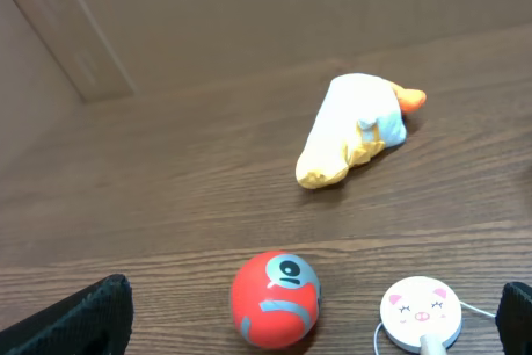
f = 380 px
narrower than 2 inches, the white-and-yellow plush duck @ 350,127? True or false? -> False.
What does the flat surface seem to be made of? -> Dark brown wood
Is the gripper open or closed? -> Open
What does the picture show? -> A red ball with an eye design, a pig-face rattle drum and a white, yellow and orange plush toy sit on a brown wooden surface, with black gripper tips at the lower edges.
